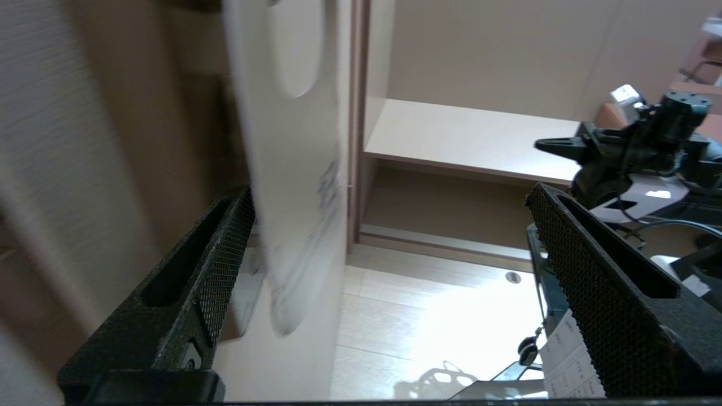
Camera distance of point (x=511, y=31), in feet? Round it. 4
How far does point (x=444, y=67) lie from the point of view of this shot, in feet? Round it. 5
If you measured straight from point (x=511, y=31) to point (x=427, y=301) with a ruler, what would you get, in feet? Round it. 3
